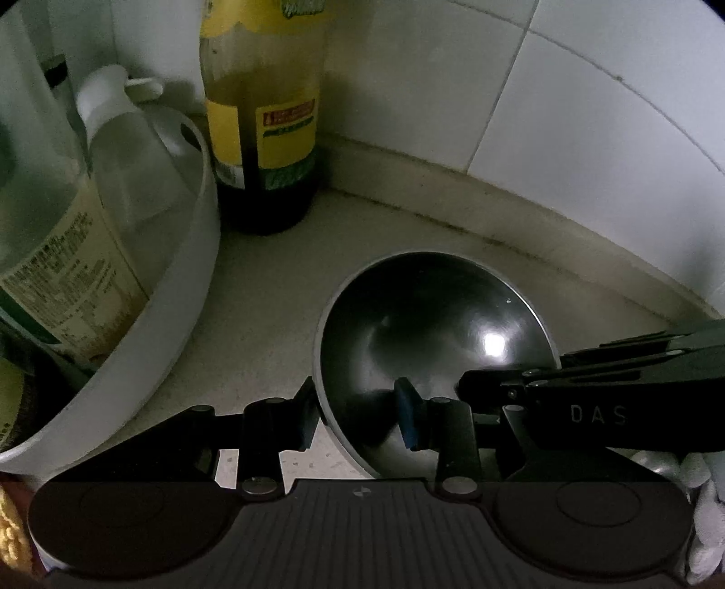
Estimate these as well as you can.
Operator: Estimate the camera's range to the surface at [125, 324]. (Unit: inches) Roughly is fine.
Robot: 4 inches.
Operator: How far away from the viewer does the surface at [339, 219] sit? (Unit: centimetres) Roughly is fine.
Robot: Close to 24 centimetres.
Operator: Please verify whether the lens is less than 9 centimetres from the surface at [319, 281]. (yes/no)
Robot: no
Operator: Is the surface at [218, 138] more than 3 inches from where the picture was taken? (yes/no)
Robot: yes
